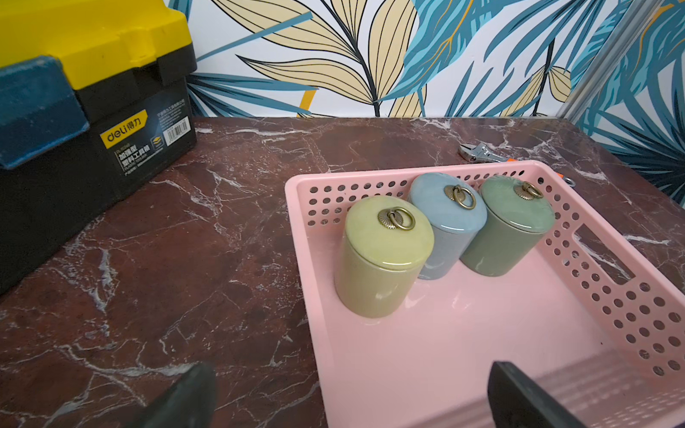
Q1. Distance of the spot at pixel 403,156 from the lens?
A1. 48.2cm.

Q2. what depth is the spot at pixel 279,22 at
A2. 43.8cm.

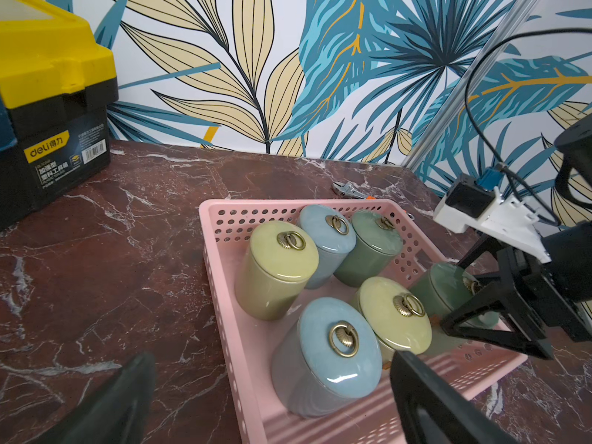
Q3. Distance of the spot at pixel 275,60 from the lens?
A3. 48.8cm.

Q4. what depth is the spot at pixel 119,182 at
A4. 35.5cm.

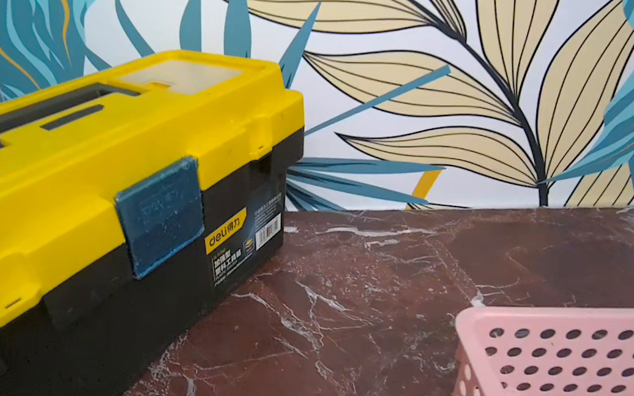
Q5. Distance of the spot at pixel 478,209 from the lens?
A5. 53.6cm.

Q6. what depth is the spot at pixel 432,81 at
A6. 50.1cm.

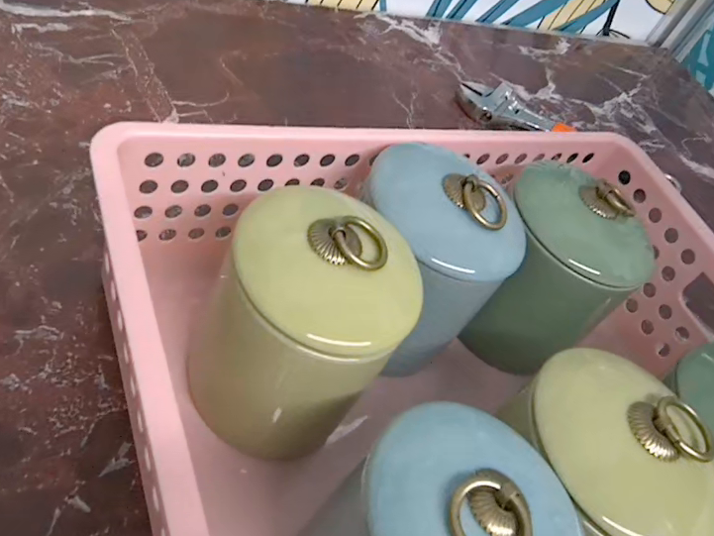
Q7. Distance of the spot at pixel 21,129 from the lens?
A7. 35.1cm.

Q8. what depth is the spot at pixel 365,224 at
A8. 26.6cm.

